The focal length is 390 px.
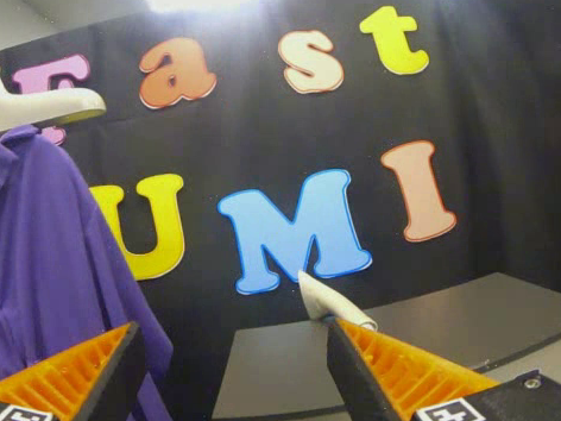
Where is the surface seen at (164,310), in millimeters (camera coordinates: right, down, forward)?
(-287, 302, 939)

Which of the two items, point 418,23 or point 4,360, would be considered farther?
point 418,23

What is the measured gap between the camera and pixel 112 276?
445mm

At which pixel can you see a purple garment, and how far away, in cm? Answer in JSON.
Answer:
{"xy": [43, 277], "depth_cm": 40.9}

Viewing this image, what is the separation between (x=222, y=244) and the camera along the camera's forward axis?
967mm

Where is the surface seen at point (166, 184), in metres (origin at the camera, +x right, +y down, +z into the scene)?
(-0.289, -0.072, 0.964)

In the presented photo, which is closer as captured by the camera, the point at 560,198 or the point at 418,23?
the point at 560,198

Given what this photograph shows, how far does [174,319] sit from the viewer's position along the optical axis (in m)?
0.940

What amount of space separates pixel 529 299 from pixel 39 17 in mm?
3350

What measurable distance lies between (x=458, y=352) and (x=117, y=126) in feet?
3.196

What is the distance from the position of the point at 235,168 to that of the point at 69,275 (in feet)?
2.044

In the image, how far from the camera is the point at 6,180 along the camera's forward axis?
399 millimetres

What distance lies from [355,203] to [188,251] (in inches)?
17.71

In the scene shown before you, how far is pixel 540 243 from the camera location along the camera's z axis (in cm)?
91.1

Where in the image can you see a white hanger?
(1,111)

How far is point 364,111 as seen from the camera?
40.41 inches

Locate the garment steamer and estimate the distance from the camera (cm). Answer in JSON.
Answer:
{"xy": [326, 301], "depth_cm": 64.9}

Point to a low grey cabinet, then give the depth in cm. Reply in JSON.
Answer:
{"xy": [483, 325], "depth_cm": 52.9}

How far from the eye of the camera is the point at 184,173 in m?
0.971

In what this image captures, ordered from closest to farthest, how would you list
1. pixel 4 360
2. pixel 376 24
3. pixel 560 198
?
1. pixel 4 360
2. pixel 560 198
3. pixel 376 24

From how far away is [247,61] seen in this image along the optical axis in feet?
3.302
